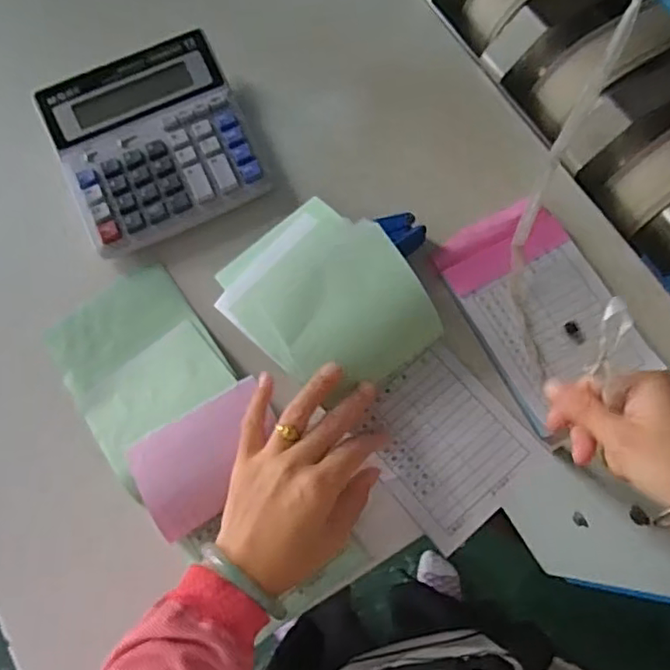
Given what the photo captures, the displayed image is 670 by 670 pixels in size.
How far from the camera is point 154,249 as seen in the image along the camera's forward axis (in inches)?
19.75

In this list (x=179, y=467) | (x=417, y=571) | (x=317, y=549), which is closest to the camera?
(x=317, y=549)

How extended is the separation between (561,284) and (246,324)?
0.250 m

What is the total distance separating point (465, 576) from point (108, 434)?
3.200 feet

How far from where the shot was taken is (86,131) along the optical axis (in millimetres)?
525

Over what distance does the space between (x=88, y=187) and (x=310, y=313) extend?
0.220 m

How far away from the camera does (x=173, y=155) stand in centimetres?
51.3

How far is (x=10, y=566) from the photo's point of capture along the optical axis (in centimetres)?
44.5

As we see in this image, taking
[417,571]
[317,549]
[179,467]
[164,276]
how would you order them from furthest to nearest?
1. [417,571]
2. [164,276]
3. [179,467]
4. [317,549]

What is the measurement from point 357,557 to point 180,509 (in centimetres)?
13.1

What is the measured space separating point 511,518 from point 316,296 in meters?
0.899

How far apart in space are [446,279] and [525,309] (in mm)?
66

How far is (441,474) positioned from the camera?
0.444 meters

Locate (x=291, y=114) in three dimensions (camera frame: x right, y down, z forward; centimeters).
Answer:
(-3.9, -19.8, 54.9)

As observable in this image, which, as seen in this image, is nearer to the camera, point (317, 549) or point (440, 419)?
point (317, 549)

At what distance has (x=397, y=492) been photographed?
1.449ft

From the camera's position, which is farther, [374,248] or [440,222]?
[440,222]

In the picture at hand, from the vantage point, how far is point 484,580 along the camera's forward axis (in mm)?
1237

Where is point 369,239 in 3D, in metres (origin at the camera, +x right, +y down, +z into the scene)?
(0.026, -0.071, 0.457)

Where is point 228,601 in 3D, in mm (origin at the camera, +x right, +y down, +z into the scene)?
(-62, 154, 353)

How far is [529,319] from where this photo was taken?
472mm

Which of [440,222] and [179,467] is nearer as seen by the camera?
[179,467]

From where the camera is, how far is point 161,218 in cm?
50.1
